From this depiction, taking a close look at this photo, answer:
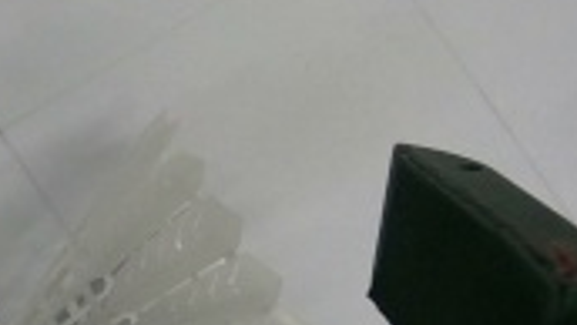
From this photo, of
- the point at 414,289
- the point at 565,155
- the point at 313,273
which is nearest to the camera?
the point at 414,289

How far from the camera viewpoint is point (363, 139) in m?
0.210

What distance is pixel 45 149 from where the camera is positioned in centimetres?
17.7

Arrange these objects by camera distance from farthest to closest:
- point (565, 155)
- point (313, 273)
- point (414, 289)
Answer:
1. point (565, 155)
2. point (313, 273)
3. point (414, 289)

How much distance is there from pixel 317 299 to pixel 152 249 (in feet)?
0.240

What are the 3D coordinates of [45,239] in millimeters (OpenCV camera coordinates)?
(-59, 19, 171)

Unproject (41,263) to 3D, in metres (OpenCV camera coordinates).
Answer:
(-0.060, 0.024, 0.169)

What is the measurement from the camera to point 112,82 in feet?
0.620

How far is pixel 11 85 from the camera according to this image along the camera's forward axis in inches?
7.05

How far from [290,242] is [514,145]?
0.243 feet

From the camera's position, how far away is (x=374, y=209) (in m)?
0.205

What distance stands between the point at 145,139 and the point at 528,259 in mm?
122

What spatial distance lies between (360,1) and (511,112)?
54 mm

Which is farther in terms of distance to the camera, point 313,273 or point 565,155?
point 565,155

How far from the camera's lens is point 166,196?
13.0 cm

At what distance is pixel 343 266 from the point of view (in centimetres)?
19.7

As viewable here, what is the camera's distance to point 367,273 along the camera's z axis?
199 millimetres

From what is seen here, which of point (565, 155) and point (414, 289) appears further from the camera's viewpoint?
point (565, 155)

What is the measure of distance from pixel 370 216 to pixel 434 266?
110mm

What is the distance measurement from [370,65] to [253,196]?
0.172 ft

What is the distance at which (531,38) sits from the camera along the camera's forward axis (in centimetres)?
23.7

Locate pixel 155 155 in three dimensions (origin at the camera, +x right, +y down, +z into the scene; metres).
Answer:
(-0.033, -0.002, 0.182)
